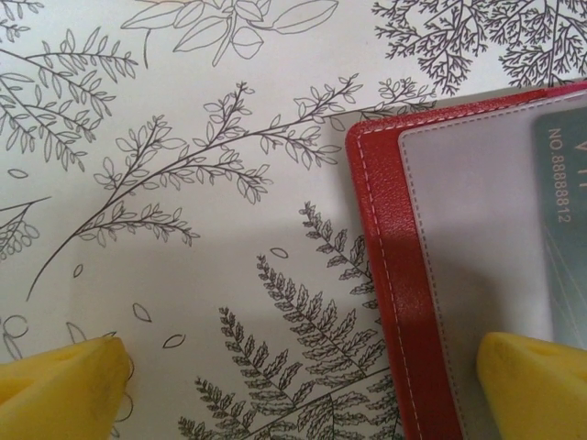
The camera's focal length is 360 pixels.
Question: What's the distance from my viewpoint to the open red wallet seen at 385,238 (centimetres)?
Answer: 9 cm

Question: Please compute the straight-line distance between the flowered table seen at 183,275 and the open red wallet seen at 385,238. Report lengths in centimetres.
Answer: 6 cm

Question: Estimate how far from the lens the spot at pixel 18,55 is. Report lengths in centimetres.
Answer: 11 cm

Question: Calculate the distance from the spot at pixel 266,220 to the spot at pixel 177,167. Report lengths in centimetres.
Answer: 3 cm

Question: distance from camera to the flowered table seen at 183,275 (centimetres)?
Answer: 10 cm

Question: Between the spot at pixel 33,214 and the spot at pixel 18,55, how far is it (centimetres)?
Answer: 5 cm

